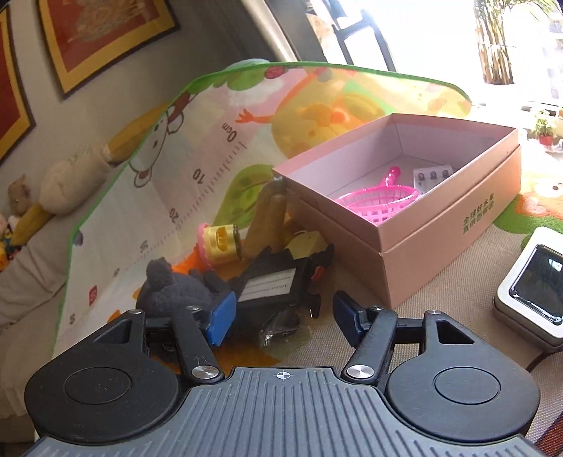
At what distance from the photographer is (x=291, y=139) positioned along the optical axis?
0.421m

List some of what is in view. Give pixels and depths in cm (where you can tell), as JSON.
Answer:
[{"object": "pink toy net", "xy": [378, 202]}, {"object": "dark plush toy", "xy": [172, 289], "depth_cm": 16.5}, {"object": "open pink box", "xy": [436, 225], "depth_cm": 14.3}, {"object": "yellow-pink toy", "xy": [220, 242], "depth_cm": 28.4}, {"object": "blister pack", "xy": [431, 177], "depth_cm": 25.4}, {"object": "black tag holder", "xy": [272, 287], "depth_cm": 17.8}]

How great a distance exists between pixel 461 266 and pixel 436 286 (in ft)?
0.091

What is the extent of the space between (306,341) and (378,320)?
9.1cm

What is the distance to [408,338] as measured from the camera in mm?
84

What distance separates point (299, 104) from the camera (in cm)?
42.0

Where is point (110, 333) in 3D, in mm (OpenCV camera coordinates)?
(-60, 36, 73)

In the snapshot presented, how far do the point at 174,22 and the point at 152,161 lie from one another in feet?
3.100

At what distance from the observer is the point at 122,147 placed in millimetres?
872

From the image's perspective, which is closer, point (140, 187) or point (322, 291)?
point (322, 291)

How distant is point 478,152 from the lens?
214mm

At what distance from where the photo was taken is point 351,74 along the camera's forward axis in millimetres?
407

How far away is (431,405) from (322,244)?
6.95 inches

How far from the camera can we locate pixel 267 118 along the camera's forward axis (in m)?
0.432

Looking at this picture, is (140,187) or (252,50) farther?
(252,50)

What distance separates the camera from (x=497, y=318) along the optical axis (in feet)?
0.372

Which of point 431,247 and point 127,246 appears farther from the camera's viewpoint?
point 127,246

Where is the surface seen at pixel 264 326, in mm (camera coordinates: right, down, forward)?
(-11, 63, 167)
